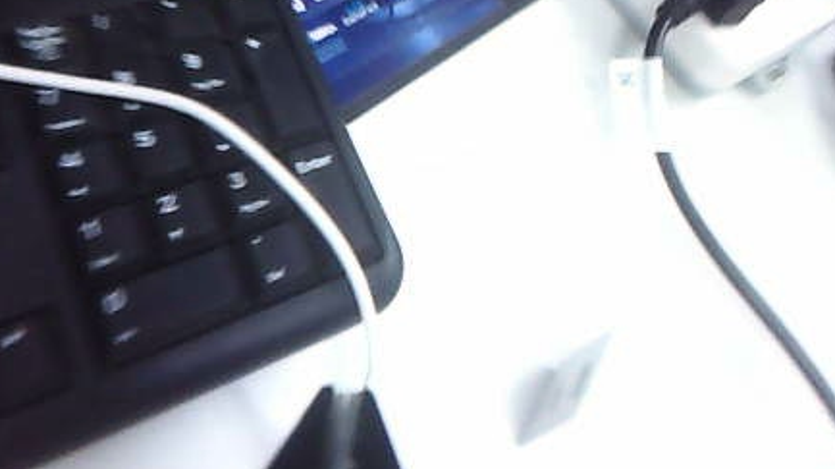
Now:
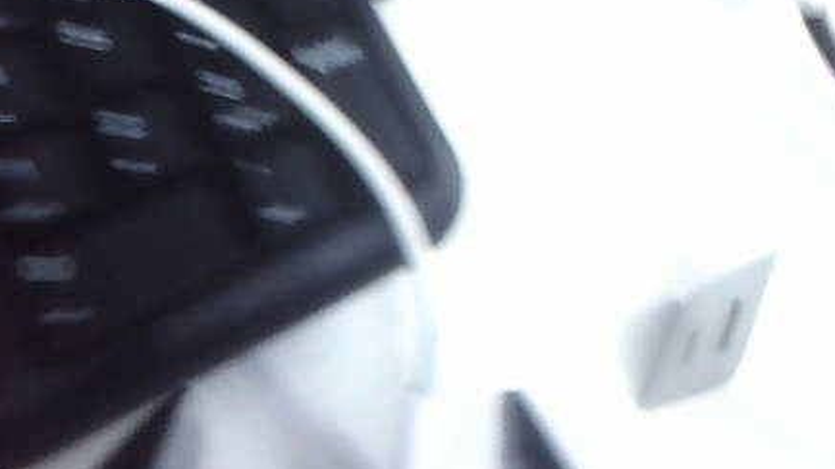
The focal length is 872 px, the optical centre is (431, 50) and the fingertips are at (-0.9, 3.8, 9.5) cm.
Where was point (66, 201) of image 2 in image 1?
[123, 254]
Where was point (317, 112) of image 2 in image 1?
[303, 203]
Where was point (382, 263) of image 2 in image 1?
[345, 315]
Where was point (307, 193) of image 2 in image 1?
[294, 262]
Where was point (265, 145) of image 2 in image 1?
[265, 224]
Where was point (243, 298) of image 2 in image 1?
[248, 332]
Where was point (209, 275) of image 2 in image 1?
[224, 313]
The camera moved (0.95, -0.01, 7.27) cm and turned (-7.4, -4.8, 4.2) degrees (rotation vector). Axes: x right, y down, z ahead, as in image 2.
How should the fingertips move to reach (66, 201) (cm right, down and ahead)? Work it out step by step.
Same point in image 1: (123, 254)
Lens distortion: small
Corrected for the turn = (123, 254) rotated by (7.4, 4.8, -4.2) degrees = (220, 153)
Shift in x = 220 - 66 = 154 px
Pixels from centre = 220 - 431 = -211 px
Depth = (focal length · move right - pixels from centre · move ahead) / shift = (872 · 0.95 - (-211) · 7.27) / 154 = (828.4 - (-1533.97)) / 154 = 2362.37 / 154 = 15.3 cm
Right of the camera = (x - centre x) · depth / focal length = (66 - 431) · 15.3 / 872 = -6.4 cm
Down from the camera = (y - centre y) · depth / focal length = (201 - 50) · 15.3 / 872 = 2.6 cm
Offset = (right, down, depth) - fingertips = (-6.4, 2.6, 15.3) - (-0.9, 3.8, 9.5) = (-5.5, -1.2, 5.8) cm
Between the fingers? no
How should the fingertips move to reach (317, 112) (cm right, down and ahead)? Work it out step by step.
Same point in image 1: (303, 203)
Lens distortion: small
Corrected for the turn = (303, 203) rotated by (7.4, 4.8, -4.2) degrees = (385, 94)
Shift in x = 385 - 317 = 68 px
Pixels from centre = 385 - 431 = -46 px
Depth = (focal length · move right - pixels from centre · move ahead) / shift = (872 · 0.95 - (-46) · 7.27) / 68 = (828.4 - (-334.42)) / 68 = 1162.82 / 68 = 17.1 cm
Right of the camera = (x - centre x) · depth / focal length = (317 - 431) · 17.1 / 872 = -2.2 cm
Down from the camera = (y - centre y) · depth / focal length = (112 - 50) · 17.1 / 872 = 1.2 cm
Offset = (right, down, depth) - fingertips = (-2.2, 1.2, 17.1) - (-0.9, 3.8, 9.5) = (-1.3, -2.6, 7.6) cm
Between the fingers? no
